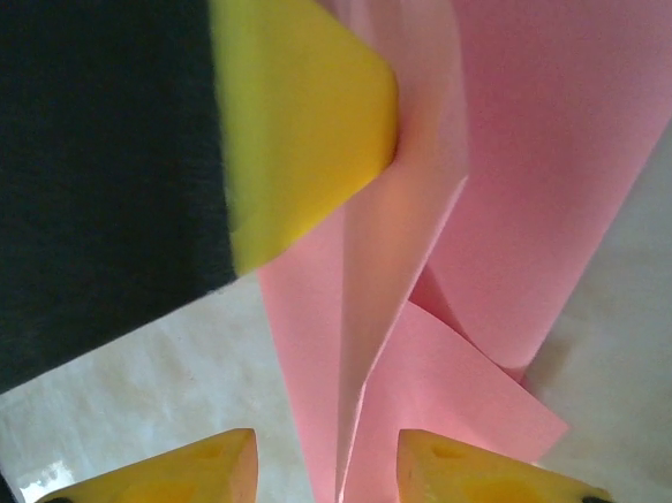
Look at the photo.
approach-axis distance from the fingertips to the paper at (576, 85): 2.0cm.
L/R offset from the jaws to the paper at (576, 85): Right by 4.5cm.
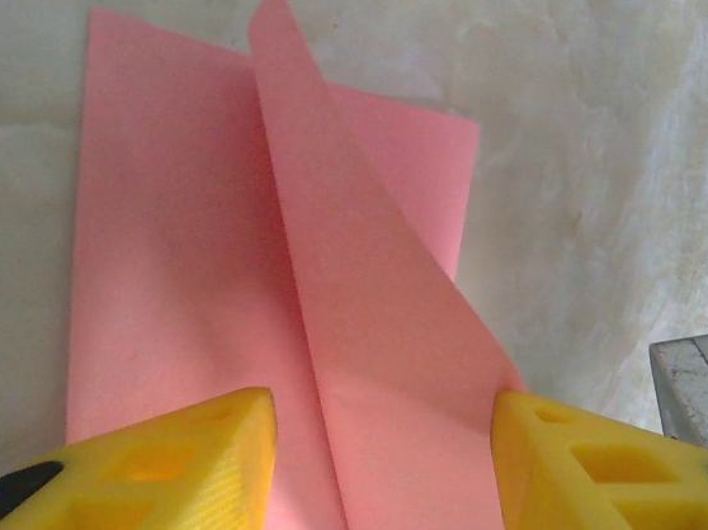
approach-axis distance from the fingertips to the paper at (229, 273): 1.4cm.
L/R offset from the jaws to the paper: Left by 3.0cm.
